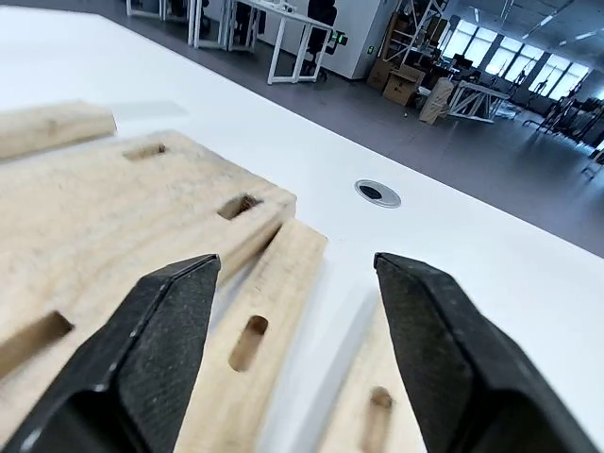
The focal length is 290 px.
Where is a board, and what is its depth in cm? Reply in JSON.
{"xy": [229, 394], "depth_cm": 11.6}
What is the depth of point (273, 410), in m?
0.134
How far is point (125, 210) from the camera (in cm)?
16.8
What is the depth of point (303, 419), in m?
0.134
